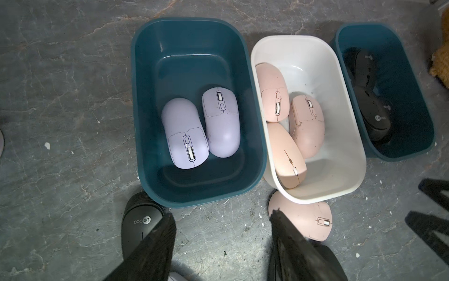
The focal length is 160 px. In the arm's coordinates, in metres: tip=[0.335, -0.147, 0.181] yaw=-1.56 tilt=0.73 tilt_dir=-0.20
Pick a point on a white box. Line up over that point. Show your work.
White box: at (316, 48)
Spot straight below the gripper: (208, 199)
Gap right in the image: about 0.187 m
Gap up in the image: about 0.233 m
Image right, in the arm's axes = (cos(yaw), sin(yaw)) = (cos(-1.56), sin(-1.56)) = (0.011, -1.000)
Image up, in the arm's axes = (-sin(yaw), cos(yaw)) = (1.000, 0.011)
Move = gap right * image right + gap up * image up = 0.187 * (0.011, -1.000) + 0.233 * (1.000, 0.011) = (0.235, -0.184) m
Target = tip + move = (0.335, -0.147) + (0.235, -0.184) = (0.570, -0.331) m
Length of the move = sqrt(0.235^2 + (-0.184)^2) = 0.298 m
Lined up before moving (within 0.02 m)? 0.298 >= 0.02, so no
